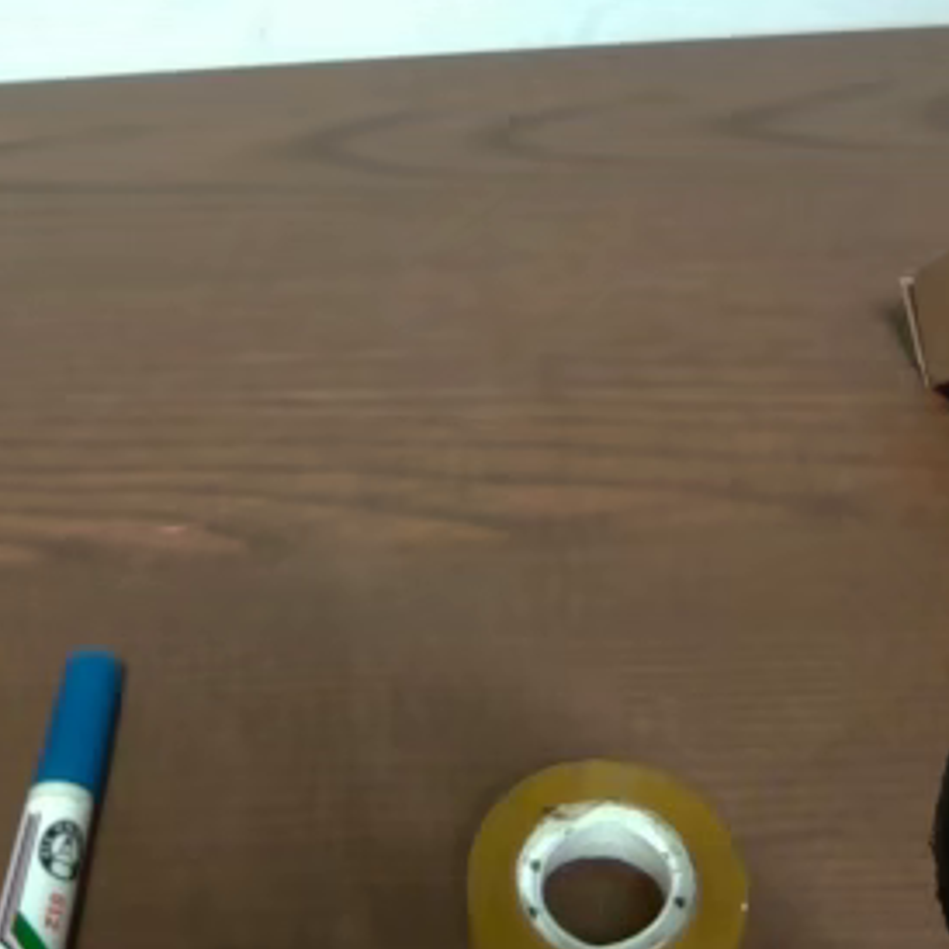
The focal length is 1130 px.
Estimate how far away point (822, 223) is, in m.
0.451
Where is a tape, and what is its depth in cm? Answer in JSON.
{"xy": [593, 808], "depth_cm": 23.9}
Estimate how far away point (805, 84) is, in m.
0.550
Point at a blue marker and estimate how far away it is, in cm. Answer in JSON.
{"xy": [71, 777], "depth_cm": 25.8}
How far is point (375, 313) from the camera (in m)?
0.420
